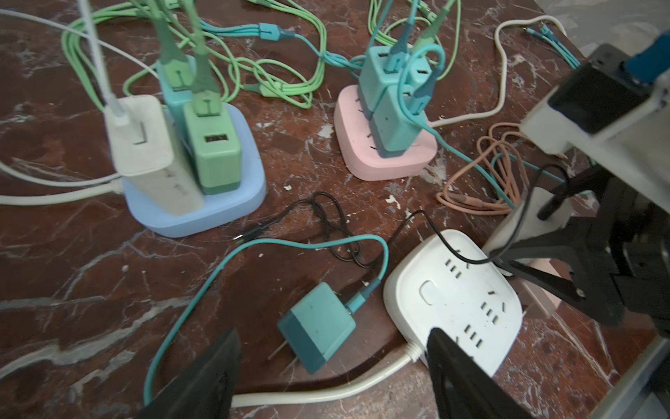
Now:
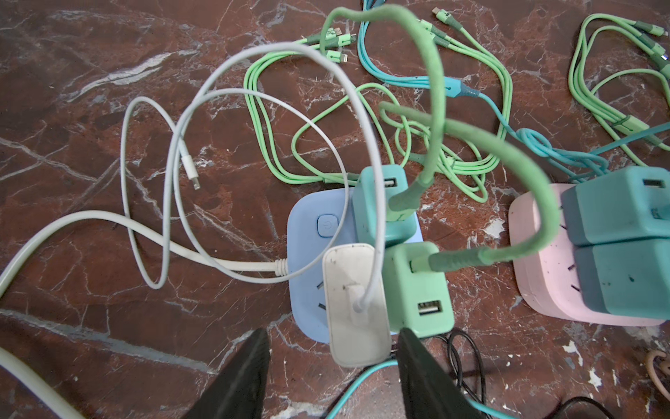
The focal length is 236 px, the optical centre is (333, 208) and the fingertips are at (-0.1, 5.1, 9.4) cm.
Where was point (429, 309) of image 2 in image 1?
[215, 140]
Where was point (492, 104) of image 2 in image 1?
[309, 43]
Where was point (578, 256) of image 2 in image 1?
[371, 126]
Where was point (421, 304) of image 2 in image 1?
[208, 137]
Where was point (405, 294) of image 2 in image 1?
[192, 130]
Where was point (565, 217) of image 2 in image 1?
[361, 104]
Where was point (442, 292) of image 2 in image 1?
[228, 128]
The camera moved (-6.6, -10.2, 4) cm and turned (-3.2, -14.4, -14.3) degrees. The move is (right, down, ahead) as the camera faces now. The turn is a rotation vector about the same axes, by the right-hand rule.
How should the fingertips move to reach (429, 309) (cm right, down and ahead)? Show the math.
Match in image 1: (215, 140)
Lens distortion: small
Without the rotation = (215, 140) rotated by (3.2, 14.4, 14.3) degrees = (300, 113)
Disparity in y = 113 − 309 = -196 px
Pixels from centre = 113 − 208 = -95 px
Depth = (focal length × move down − pixels from centre × move ahead) ÷ disparity = (236 × (-10.2) − (-95) × 4) ÷ (-196) = (-2407.2 − (-380)) ÷ (-196) = -2027.2 ÷ (-196) = 10.3 cm
Right of the camera ≈ 4.2 cm
Down from the camera ≈ 4.2 cm
Offset = (right, down, depth) − fingertips = (4.2, 4.2, 10.3) − (-0.1, 5.1, 9.4) = (4.3, -0.9, 0.9) cm
Between the fingers? maybe
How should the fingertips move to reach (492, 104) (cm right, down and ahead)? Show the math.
Match in image 1: (309, 43)
Lens distortion: small, but non-square pixels can throw off triangulation
Estimated depth ≈ 22.4 cm
Right of the camera ≈ 15.2 cm
Down from the camera ≈ -9.2 cm
Offset = (right, down, depth) − fingertips = (15.2, -9.2, 22.4) − (-0.1, 5.1, 9.4) = (15.3, -14.3, 13.0) cm
Between the fingers? no
